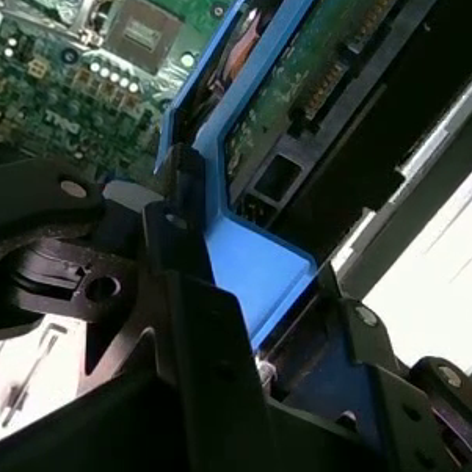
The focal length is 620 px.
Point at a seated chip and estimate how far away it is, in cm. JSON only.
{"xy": [145, 30], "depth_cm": 41.5}
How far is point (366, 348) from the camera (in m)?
0.117
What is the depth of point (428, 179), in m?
0.304
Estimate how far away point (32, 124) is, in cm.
45.0
